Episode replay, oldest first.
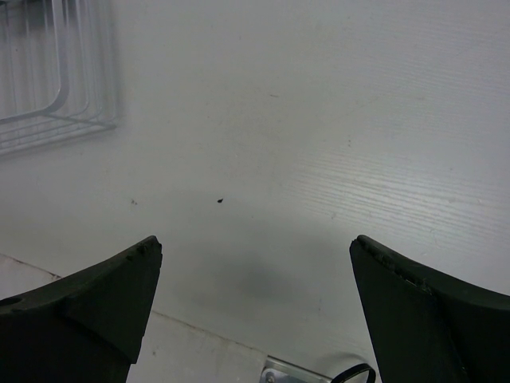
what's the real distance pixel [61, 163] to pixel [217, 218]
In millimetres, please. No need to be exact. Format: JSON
{"value_mm": 222}
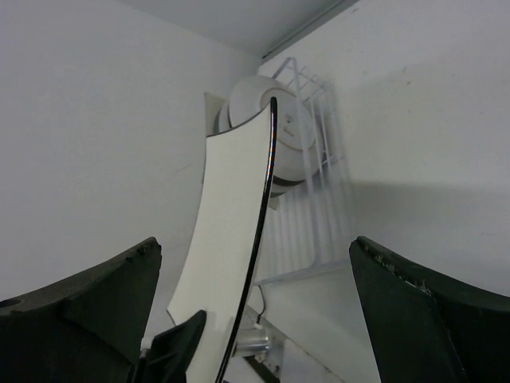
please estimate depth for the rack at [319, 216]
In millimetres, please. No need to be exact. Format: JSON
{"value_mm": 621}
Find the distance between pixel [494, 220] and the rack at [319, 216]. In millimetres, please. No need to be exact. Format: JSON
{"value_mm": 309}
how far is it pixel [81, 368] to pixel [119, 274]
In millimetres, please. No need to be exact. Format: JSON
{"value_mm": 29}
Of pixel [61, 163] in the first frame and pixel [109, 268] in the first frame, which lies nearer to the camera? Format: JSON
{"value": "pixel [109, 268] in the first frame"}
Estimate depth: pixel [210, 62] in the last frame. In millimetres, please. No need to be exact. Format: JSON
{"value_mm": 990}
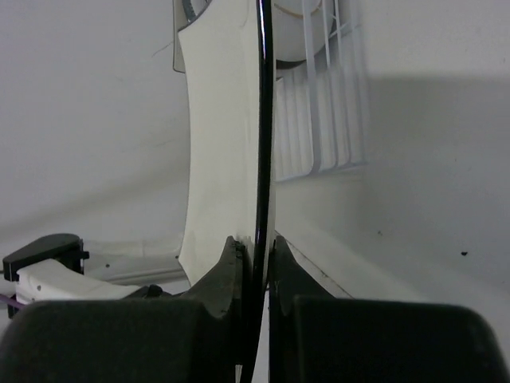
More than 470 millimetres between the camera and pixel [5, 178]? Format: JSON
{"value": true}
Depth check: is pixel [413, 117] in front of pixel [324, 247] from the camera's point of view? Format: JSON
{"value": true}
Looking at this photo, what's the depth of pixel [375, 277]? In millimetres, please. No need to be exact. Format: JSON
{"value_mm": 426}
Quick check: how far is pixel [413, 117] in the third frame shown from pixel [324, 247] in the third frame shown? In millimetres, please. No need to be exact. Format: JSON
{"value_mm": 247}
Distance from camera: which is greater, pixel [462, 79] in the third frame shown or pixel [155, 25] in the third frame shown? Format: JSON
{"value": "pixel [155, 25] in the third frame shown"}
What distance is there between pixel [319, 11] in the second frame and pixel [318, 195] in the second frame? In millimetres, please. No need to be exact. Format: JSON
{"value_mm": 478}
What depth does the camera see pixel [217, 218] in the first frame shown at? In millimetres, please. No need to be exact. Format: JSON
{"value_mm": 346}
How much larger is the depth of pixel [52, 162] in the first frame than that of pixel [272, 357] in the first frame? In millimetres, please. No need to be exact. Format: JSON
{"value_mm": 72}
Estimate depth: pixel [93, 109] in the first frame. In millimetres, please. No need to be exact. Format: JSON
{"value_mm": 389}
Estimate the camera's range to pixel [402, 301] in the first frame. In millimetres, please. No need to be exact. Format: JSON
{"value_mm": 96}
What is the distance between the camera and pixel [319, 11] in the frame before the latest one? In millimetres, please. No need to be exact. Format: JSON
{"value_mm": 772}
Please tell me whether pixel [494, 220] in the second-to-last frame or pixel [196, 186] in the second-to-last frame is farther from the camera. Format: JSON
{"value": "pixel [196, 186] in the second-to-last frame"}
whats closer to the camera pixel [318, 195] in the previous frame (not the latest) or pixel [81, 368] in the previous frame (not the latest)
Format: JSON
{"value": "pixel [81, 368] in the previous frame (not the latest)"}
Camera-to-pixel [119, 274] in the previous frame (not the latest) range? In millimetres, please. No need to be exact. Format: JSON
{"value_mm": 103}
